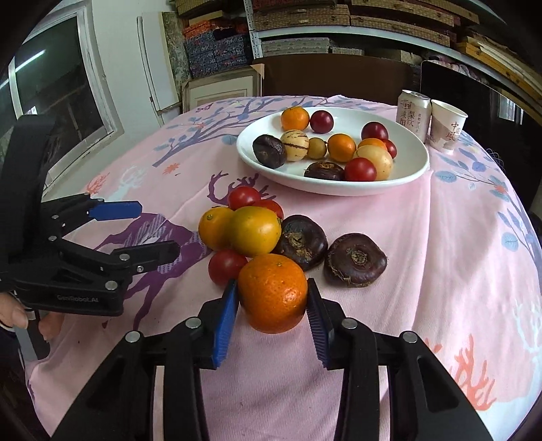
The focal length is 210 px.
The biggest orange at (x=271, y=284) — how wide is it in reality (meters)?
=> Around 0.036 m across.
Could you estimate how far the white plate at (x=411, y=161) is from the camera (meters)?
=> About 0.210 m.
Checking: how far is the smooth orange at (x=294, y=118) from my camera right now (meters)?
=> 0.288 m, roughly.
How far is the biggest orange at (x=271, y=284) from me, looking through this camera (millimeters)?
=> About 102 mm from the camera.
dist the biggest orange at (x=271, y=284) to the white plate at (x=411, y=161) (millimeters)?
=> Looks like 235 mm.
